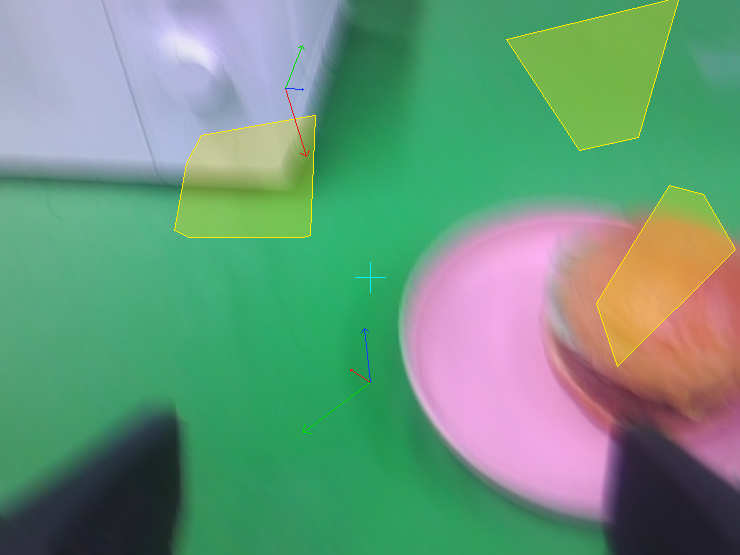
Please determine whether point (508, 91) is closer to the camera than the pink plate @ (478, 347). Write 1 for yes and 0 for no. 0
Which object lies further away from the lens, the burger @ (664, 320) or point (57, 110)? point (57, 110)
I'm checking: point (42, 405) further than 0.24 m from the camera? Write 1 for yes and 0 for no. 1
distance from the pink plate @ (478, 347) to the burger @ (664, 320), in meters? 0.128
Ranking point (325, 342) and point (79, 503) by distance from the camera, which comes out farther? point (325, 342)
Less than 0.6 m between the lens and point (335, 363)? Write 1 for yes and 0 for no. 1
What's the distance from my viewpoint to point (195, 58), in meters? 0.445
